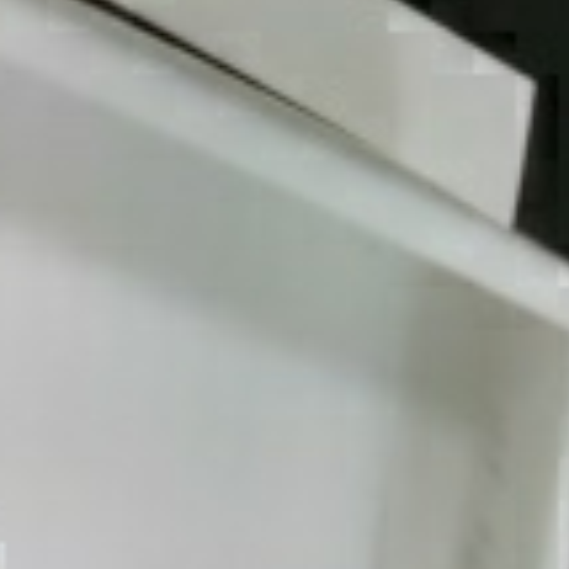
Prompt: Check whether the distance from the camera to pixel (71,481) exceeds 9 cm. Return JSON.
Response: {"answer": true}

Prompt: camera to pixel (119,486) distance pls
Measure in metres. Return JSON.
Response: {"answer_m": 0.128}

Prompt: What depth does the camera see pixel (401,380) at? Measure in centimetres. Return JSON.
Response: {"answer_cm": 13.4}

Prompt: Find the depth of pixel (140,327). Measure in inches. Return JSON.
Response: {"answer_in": 5.0}

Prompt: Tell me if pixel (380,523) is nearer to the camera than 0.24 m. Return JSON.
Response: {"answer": true}

